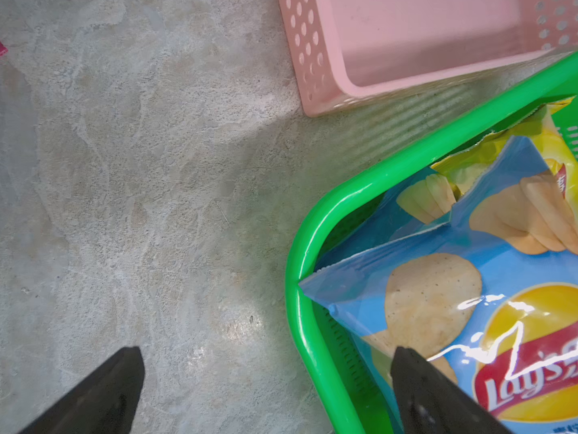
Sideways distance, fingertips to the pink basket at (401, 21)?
0.136m to the right.

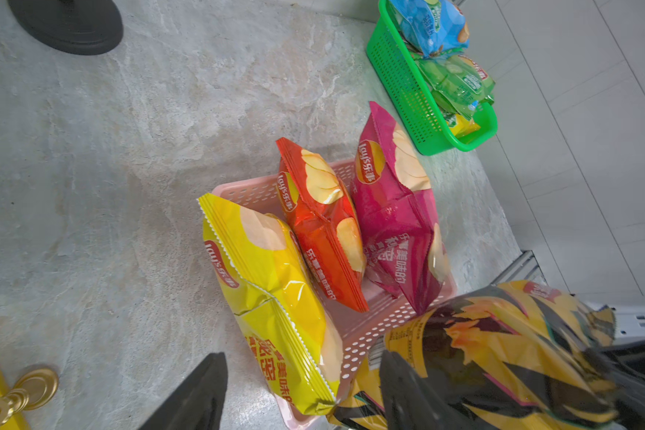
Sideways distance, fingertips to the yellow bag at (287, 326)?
0.012m to the left.

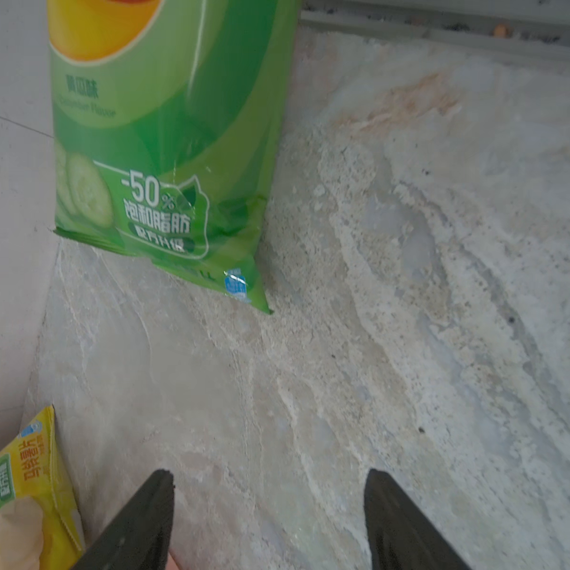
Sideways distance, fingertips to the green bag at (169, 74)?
0.040m to the left.

